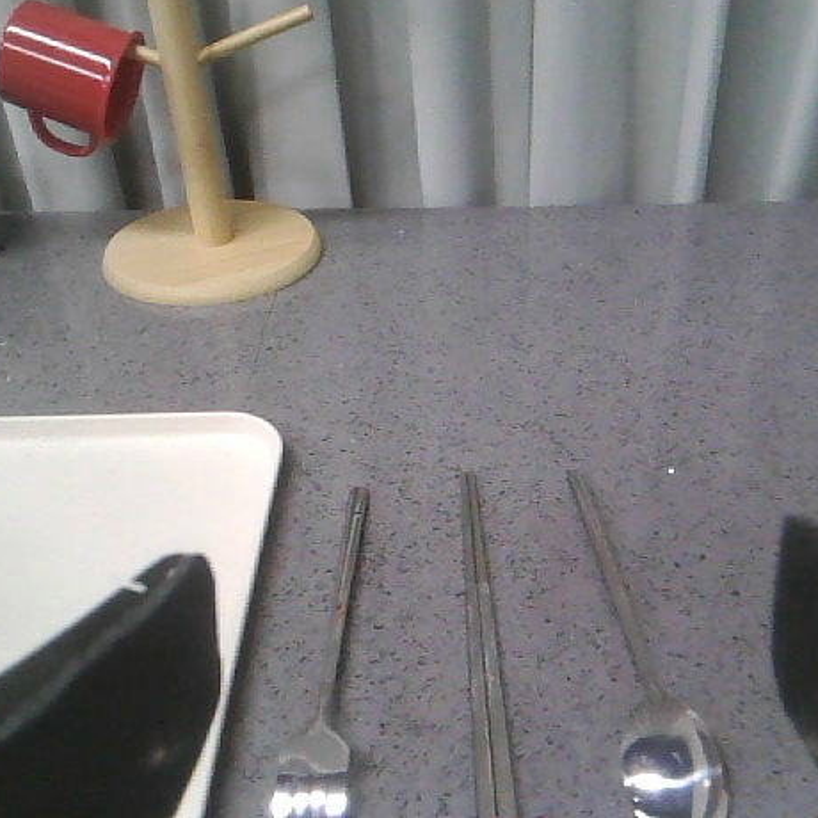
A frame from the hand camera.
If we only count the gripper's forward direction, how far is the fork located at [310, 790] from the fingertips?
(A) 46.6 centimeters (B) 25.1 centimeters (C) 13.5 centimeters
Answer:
C
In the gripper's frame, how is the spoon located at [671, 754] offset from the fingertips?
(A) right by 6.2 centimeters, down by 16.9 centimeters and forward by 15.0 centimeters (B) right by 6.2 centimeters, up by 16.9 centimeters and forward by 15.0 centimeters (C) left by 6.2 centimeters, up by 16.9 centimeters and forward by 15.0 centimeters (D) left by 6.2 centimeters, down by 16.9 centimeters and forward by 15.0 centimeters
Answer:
A
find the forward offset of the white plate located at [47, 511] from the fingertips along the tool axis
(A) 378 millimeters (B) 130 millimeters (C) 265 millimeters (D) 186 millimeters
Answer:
C
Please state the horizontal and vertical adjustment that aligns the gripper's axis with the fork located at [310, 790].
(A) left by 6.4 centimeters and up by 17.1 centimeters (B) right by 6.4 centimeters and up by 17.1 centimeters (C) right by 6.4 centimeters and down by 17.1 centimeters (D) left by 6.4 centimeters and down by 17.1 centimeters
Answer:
D
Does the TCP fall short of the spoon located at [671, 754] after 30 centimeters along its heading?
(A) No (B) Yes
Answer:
A
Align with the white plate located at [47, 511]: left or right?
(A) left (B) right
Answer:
A
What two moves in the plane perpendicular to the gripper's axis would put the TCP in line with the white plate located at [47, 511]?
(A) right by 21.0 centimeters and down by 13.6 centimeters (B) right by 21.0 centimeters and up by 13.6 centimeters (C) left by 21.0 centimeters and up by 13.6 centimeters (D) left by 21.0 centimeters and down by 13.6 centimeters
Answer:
D
